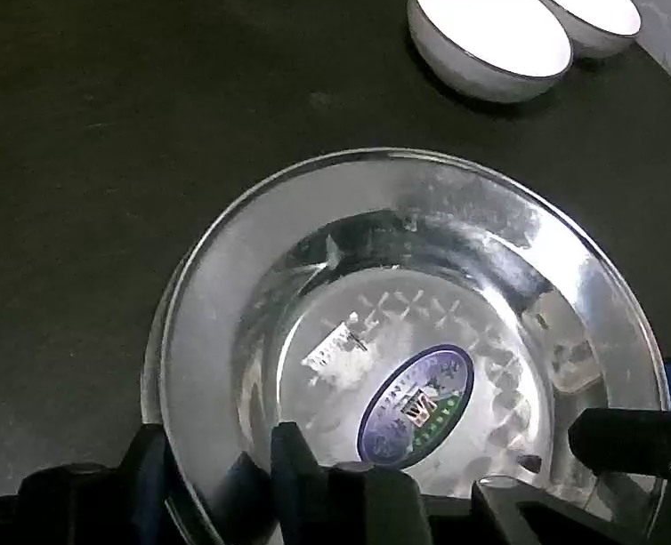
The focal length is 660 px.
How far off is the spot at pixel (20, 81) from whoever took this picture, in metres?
0.256
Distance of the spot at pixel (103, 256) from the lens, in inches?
8.9
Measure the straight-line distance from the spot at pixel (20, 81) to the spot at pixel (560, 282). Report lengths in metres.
0.232
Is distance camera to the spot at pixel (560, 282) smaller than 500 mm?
yes
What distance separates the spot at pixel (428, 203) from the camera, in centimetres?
22.1
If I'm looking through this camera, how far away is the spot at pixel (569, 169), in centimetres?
31.8
